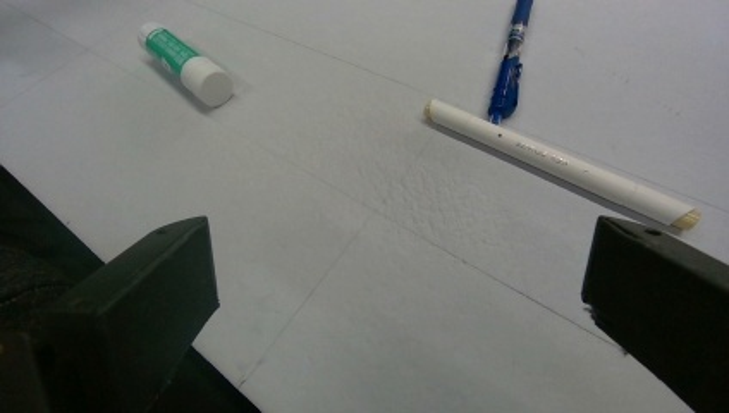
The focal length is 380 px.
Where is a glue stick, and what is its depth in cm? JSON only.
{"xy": [205, 80], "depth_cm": 24.6}
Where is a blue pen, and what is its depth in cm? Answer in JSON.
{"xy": [504, 98], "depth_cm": 22.9}
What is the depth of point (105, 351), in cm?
5.3
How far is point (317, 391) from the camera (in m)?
0.165
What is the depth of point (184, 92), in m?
0.277
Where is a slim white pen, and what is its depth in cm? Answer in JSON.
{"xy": [595, 179], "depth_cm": 19.5}
